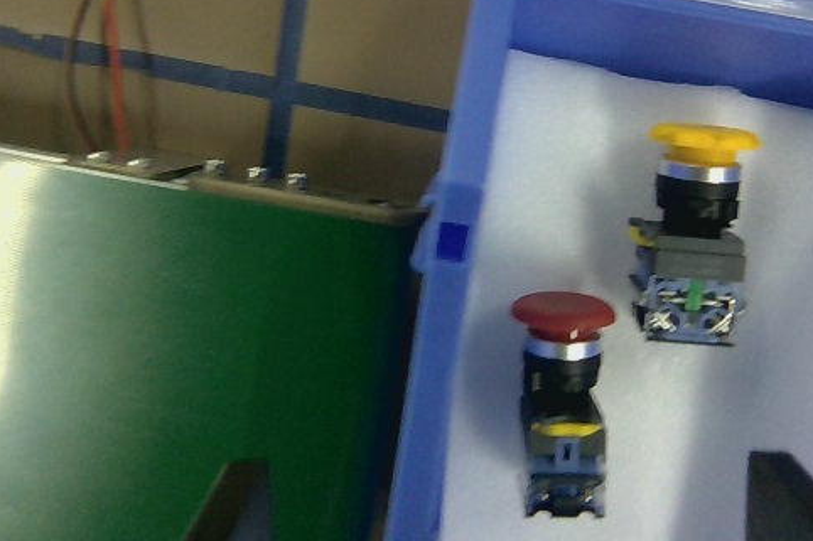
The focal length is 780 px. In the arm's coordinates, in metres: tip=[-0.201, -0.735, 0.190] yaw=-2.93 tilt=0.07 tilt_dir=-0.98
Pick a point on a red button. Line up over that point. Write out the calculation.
Red button: pixel (555, 316)
Spot straight below the gripper: (487, 317)
Error right in the picture ~ 0.024 m
Error up in the picture ~ 0.008 m
Picture right, in the arm's axes = (cos(yaw), sin(yaw)) = (cos(-2.93), sin(-2.93)) = (-0.978, -0.210)
Picture up, in the arm's axes = (-sin(yaw), cos(yaw)) = (0.210, -0.978)
Move = error right * picture right + error up * picture up = 0.024 * (-0.978, -0.210) + 0.008 * (0.210, -0.978) = (-0.022, -0.013) m
New position = tip + move = (-0.201, -0.735) + (-0.022, -0.013) = (-0.223, -0.748) m
Length of the move = sqrt((-0.022)**2 + (-0.013)**2) = 0.026 m
Lined up to begin with (within 0.02 m)? 0.026 >= 0.02, so no
